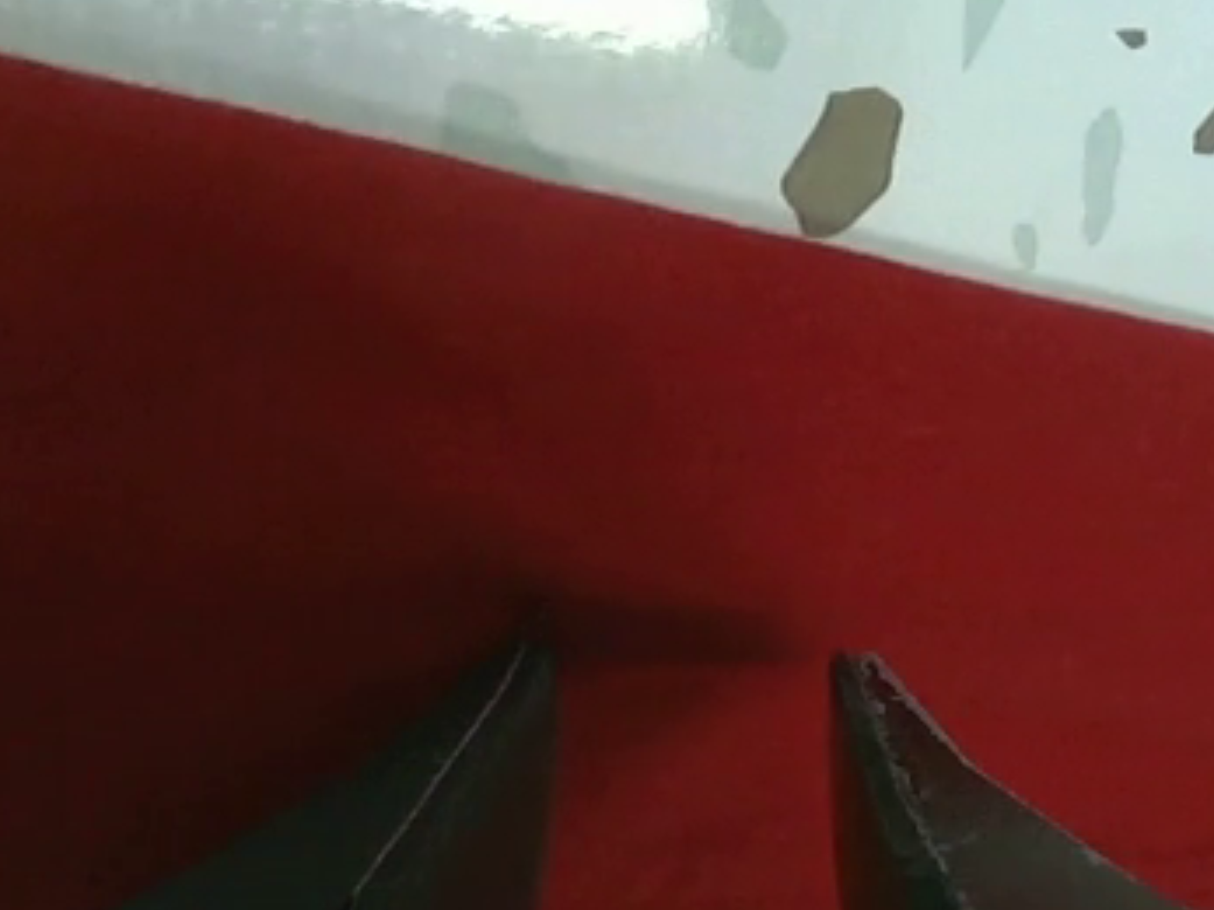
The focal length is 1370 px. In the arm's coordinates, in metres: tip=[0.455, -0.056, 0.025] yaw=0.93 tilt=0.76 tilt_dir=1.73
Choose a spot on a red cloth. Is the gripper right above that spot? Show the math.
Red cloth: at (89, 428)
Going straight down, the gripper lands at: (613, 618)
Offset right in the picture ~ -0.053 m
Offset up in the picture ~ 0.032 m
Picture right, in the arm's axes = (cos(yaw), sin(yaw)) = (cos(0.93), sin(0.93)) = (0.598, 0.802)
Picture up, in the arm's axes = (-sin(yaw), cos(yaw)) = (-0.802, 0.598)
Move = offset right * picture right + offset up * picture up = -0.053 * (0.598, 0.802) + 0.032 * (-0.802, 0.598) = (-0.057, -0.023) m
Target = tip + move = (0.455, -0.056) + (-0.057, -0.023) = (0.398, -0.079) m
Length of the move = sqrt((-0.057)**2 + (-0.023)**2) = 0.061 m
Lined up (within 0.02 m)? 0.061 >= 0.02, so no
